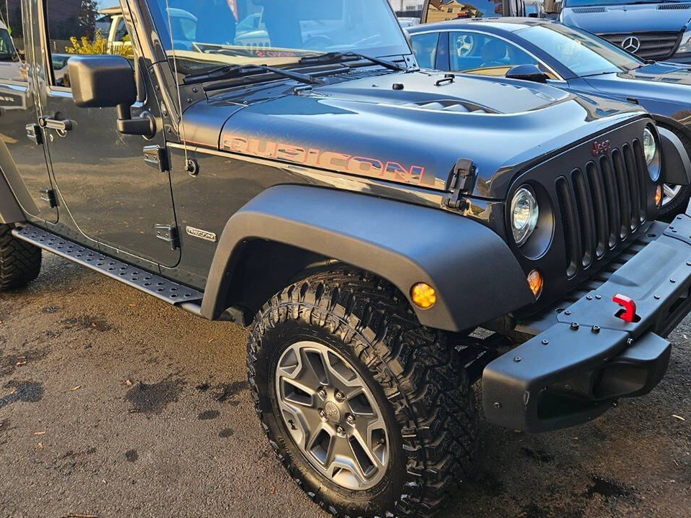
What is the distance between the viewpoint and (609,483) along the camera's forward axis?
2666 millimetres

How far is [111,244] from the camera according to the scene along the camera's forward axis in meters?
3.45

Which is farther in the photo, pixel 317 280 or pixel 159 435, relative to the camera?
pixel 159 435

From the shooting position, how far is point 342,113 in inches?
100

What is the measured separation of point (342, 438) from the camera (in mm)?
2432

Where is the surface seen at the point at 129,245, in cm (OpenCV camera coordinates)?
(-109, -7, 331)

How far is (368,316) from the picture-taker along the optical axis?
2128 millimetres

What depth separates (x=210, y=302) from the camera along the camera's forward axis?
104 inches

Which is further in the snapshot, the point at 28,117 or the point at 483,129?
the point at 28,117

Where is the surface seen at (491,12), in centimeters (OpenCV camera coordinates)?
(261, -443, 1165)

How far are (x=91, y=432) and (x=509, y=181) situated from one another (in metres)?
2.28

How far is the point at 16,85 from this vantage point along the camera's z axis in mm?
3632

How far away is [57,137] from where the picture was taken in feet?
11.3

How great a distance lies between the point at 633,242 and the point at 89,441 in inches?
102

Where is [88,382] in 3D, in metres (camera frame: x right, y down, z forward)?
(-1.39, 0.66, 3.53)

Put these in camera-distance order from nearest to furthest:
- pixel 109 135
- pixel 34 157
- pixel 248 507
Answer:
pixel 248 507
pixel 109 135
pixel 34 157

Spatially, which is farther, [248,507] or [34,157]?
[34,157]

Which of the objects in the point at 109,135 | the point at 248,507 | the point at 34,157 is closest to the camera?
the point at 248,507

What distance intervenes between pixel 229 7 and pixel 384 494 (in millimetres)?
2143

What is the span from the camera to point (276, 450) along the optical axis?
2.65 metres

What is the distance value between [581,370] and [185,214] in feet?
5.78

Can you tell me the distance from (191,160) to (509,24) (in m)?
4.42

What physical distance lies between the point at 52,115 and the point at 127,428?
1.68 m
